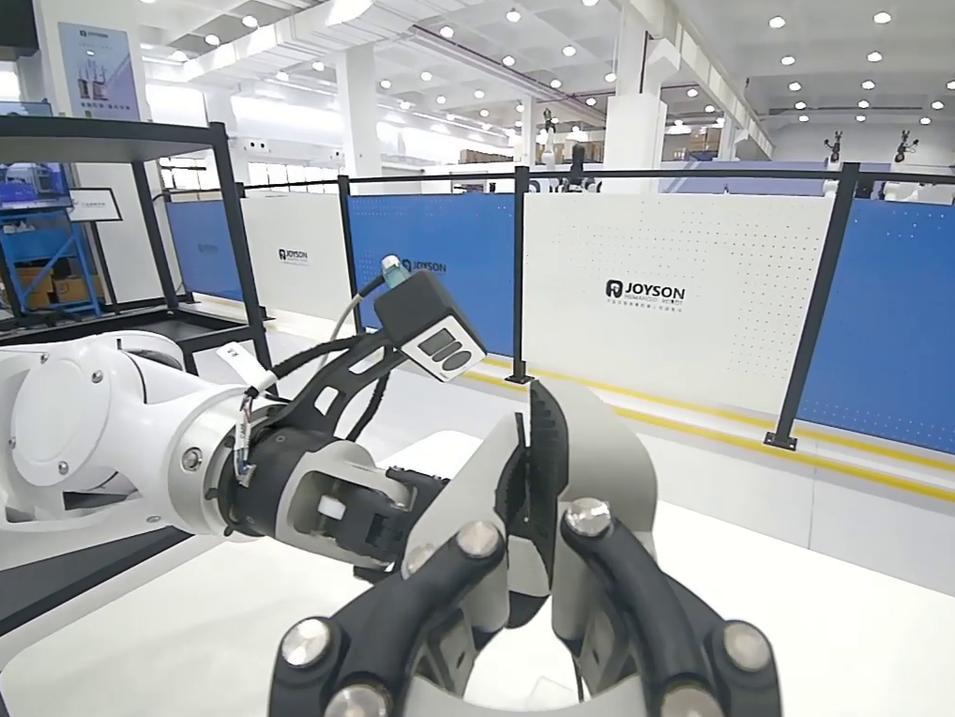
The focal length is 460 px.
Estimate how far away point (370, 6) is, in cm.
418.0
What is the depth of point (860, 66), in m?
5.142
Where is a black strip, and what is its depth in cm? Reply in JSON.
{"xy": [847, 183], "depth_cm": 149.4}
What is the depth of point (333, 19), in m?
4.360
